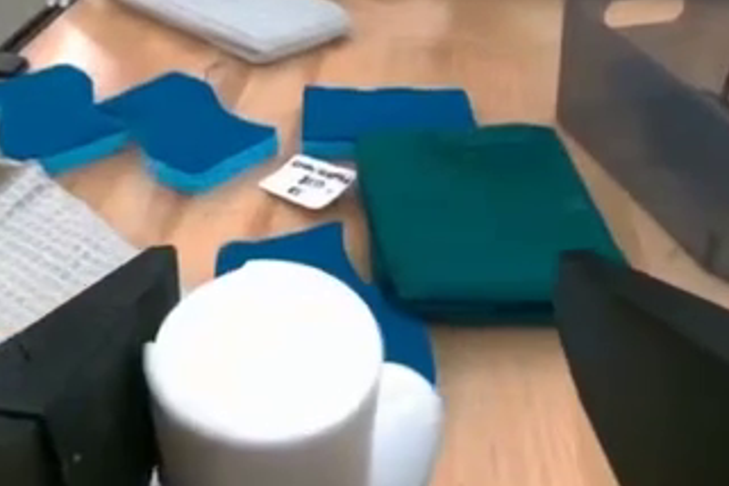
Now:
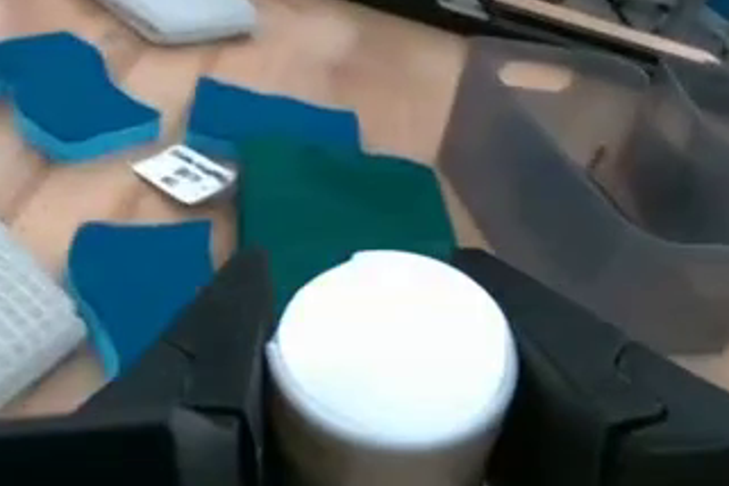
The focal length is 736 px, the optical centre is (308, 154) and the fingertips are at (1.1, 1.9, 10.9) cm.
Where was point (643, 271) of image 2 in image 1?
out of view
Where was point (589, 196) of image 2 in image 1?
[721, 122]
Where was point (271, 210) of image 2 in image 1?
[395, 200]
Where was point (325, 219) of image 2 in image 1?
[450, 199]
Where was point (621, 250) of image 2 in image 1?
out of view
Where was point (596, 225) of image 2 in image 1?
out of view
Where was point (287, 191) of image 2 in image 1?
[407, 180]
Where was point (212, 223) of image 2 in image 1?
[343, 223]
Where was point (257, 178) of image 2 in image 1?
[376, 173]
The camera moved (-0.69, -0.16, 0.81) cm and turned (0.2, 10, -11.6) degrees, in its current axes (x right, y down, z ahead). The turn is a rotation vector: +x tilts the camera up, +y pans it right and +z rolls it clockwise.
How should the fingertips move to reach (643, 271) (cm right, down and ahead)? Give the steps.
Match in image 1: out of view, so can't triangulate
Depth ≈ 32.5 cm
Right of the camera = (x - centre x) · depth / focal length = (643 - 308) · 32.5 / 736 = 14.8 cm
Down from the camera = (y - centre y) · depth / focal length = (271 - 154) · 32.5 / 736 = 5.2 cm
Offset = (right, down, depth) - fingertips = (14.8, 5.2, 32.5) - (1.1, 1.9, 10.9) = (13.7, 3.3, 21.6) cm
Between the fingers? no
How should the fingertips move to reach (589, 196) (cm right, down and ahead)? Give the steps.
Match in image 1: (721, 122)
Lens distortion: small, but the parallax is too slight for a reliable depth
Depth ≈ 33.7 cm
Right of the camera = (x - centre x) · depth / focal length = (589 - 308) · 33.7 / 736 = 12.9 cm
Down from the camera = (y - centre y) · depth / focal length = (196 - 154) · 33.7 / 736 = 1.9 cm
Offset = (right, down, depth) - fingertips = (12.9, 1.9, 33.7) - (1.1, 1.9, 10.9) = (11.8, 0.0, 22.8) cm
Between the fingers? no
